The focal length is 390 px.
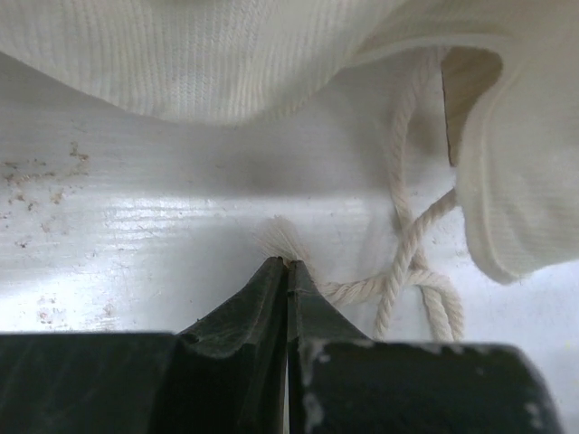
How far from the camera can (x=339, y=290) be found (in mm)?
158

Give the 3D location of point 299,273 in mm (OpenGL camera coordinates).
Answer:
(3, -18, -123)

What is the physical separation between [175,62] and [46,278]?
10.4 centimetres

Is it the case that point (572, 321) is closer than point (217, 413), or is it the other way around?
point (217, 413)

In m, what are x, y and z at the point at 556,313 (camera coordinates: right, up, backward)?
(0.132, -0.047, -0.186)

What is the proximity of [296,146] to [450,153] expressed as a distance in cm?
7.3

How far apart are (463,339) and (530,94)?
13.6cm

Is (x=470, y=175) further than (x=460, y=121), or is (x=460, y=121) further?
(x=460, y=121)

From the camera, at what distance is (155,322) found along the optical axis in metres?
0.140

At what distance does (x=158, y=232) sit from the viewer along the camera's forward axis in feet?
0.467

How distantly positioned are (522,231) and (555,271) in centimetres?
14.7

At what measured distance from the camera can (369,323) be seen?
161 millimetres

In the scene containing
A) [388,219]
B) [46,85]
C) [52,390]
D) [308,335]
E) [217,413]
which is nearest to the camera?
[52,390]

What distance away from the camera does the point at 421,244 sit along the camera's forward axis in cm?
16.8

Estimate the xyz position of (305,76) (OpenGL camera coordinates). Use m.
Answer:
(0.003, 0.022, -0.063)

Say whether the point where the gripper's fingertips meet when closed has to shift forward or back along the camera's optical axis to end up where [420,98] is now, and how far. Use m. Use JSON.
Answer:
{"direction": "forward", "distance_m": 0.026}

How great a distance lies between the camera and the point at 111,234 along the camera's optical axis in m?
0.138

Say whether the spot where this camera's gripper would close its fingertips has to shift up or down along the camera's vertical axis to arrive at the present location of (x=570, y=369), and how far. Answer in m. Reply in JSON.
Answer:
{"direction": "down", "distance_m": 0.056}

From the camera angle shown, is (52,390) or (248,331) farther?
(248,331)

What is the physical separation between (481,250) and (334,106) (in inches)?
3.94

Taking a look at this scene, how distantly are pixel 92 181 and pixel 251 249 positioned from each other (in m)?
0.061

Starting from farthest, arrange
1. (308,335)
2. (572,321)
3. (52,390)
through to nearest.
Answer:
(572,321), (308,335), (52,390)

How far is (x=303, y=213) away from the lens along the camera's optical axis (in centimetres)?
15.7

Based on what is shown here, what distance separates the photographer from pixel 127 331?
0.141 m

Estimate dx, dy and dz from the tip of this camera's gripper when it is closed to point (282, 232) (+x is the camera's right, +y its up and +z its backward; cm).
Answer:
(-0.2, 1.3, -0.5)

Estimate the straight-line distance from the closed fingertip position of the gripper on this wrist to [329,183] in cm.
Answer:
3.9

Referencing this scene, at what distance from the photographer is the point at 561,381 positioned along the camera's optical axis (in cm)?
18.4
